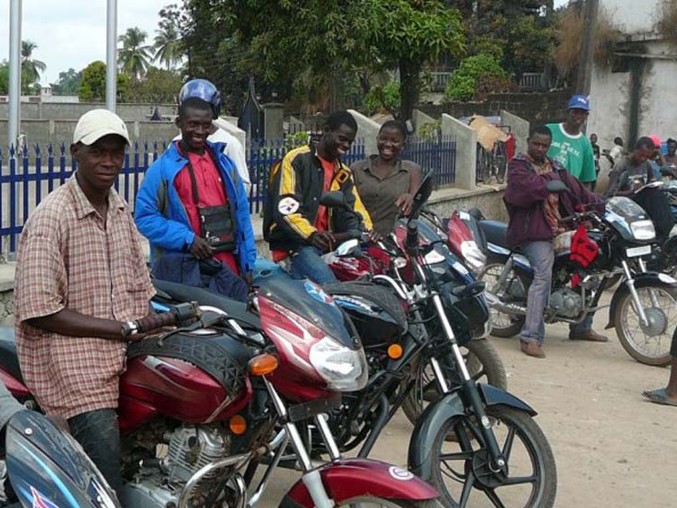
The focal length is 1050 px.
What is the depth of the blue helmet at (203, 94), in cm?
513.3
